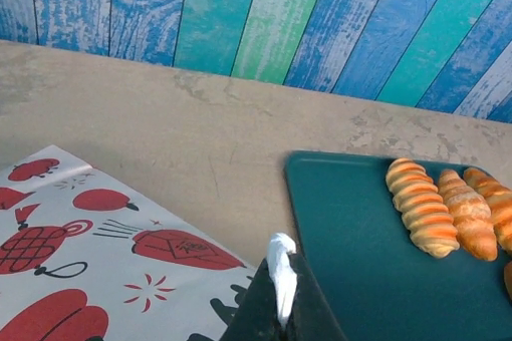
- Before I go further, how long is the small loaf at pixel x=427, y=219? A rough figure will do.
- 14 cm.
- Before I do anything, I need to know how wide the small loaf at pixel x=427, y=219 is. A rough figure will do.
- 6 cm.
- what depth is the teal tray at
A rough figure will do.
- 45 cm.
